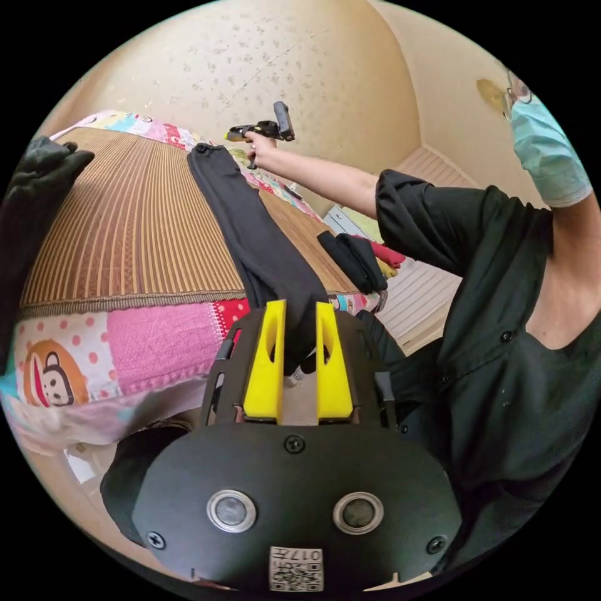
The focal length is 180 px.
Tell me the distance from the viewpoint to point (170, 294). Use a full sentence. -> From where the picture was taken, point (170, 294) is about 0.152 m away.
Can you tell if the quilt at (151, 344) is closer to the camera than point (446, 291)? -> Yes.
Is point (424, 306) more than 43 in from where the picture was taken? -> Yes.
